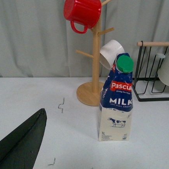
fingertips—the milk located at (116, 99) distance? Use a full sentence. Distance from the claw tips to the milk located at (116, 99) is estimated at 19.7 centimeters.
